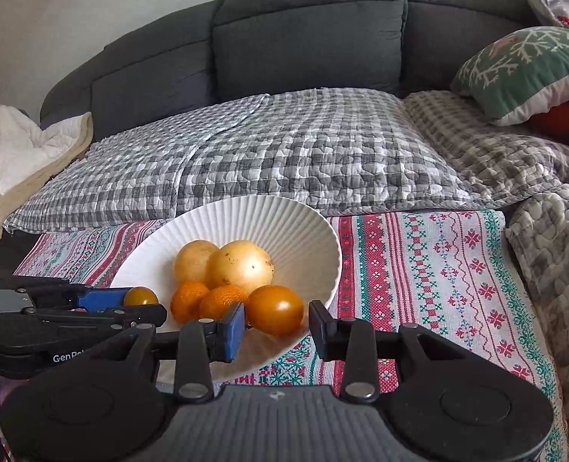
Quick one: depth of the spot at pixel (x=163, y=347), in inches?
3.2
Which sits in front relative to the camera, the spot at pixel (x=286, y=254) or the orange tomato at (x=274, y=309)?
orange tomato at (x=274, y=309)
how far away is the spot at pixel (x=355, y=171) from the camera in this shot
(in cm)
30.6
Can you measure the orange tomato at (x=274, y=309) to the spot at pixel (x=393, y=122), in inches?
15.5
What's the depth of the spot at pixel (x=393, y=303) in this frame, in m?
0.207
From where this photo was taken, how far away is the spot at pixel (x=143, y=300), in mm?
193
